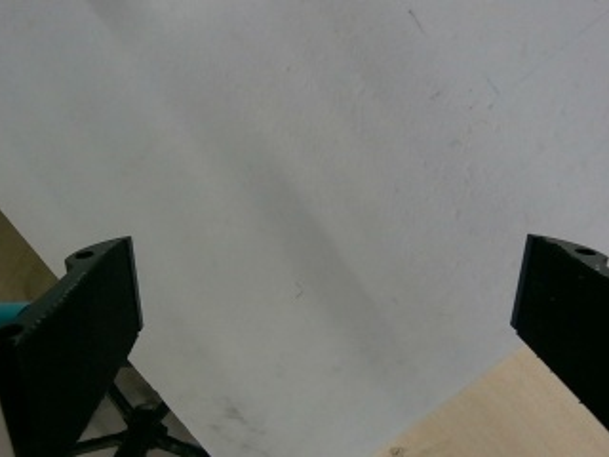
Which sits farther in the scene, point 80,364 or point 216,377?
point 216,377

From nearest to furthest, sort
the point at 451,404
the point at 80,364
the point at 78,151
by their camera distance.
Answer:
the point at 80,364 → the point at 78,151 → the point at 451,404

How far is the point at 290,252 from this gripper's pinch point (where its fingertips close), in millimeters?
112

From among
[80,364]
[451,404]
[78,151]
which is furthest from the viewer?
[451,404]

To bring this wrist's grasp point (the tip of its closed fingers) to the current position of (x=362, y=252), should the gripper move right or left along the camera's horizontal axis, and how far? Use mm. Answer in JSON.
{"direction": "right", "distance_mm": 29}

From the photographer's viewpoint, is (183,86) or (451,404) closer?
(183,86)

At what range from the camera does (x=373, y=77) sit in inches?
8.65

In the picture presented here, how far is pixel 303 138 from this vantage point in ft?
0.721

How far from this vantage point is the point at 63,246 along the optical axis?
21.6 centimetres

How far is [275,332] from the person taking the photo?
22.8 cm

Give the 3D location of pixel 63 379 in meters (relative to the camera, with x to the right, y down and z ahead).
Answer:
(-0.040, 0.025, 0.066)

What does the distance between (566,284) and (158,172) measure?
18.8 centimetres

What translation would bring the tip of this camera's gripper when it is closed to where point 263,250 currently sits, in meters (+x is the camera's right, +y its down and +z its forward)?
(-0.025, 0.005, 0.111)

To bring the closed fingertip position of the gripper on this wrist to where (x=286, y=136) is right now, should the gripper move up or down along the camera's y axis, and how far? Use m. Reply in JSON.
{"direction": "up", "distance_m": 0.055}

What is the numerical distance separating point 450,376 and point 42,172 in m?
0.249

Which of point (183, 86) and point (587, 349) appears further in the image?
point (183, 86)

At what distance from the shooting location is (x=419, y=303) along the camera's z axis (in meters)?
0.232

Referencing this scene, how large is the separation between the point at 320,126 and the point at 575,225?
0.150 metres

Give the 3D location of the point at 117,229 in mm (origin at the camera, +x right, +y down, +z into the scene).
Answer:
(-101, 1, 217)

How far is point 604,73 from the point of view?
8.98 inches

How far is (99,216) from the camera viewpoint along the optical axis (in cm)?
21.6

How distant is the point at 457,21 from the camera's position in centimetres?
22.0

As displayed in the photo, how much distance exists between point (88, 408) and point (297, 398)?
0.173 metres

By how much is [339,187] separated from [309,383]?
4.34 inches

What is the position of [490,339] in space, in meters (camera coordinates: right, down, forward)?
(0.103, 0.062, 0.237)

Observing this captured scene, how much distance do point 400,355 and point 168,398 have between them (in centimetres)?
13.2

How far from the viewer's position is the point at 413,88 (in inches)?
8.72
